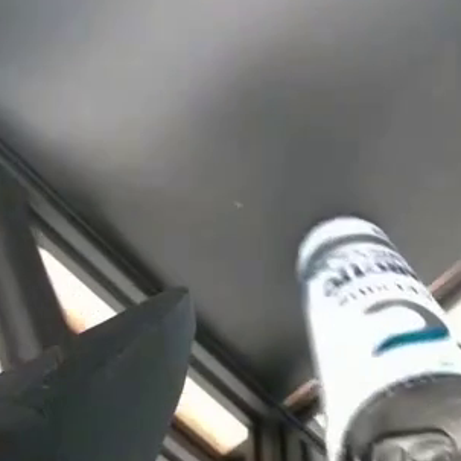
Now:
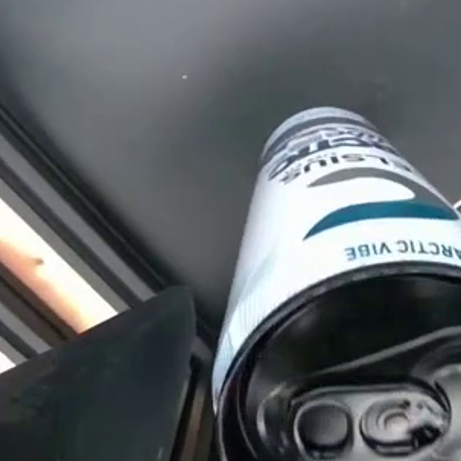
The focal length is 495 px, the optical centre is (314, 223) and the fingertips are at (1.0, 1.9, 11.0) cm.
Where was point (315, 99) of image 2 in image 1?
[333, 206]
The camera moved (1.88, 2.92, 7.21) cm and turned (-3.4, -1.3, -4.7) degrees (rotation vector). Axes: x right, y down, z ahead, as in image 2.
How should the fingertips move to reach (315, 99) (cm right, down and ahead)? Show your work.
Match in image 1: (333, 206)
Lens distortion: small
Without the rotation = (333, 206) rotated by (3.4, 1.3, 4.7) degrees = (347, 179)
Disparity in y = 179 - 99 = 80 px
Pixels from centre = 179 - 223 = -44 px
Depth = (focal length * move down - pixels from centre * move ahead) / disparity = (495 * 2.92 - (-44) * 7.21) / 80 = (1445.4 - (-317.24)) / 80 = 1762.64 / 80 = 22.0 cm
Right of the camera = (x - centre x) * depth / focal length = (315 - 314) * 22.0 / 495 = 0.0 cm
Down from the camera = (y - centre y) * depth / focal length = (99 - 223) * 22.0 / 495 = -5.5 cm
From the fingertips = (right, down, depth) - fingertips = (0.0, -5.5, 22.0) - (1.0, 1.9, 11.0) = (-1.0, -7.4, 11.0) cm
Would the fingertips close on that exact spot? no
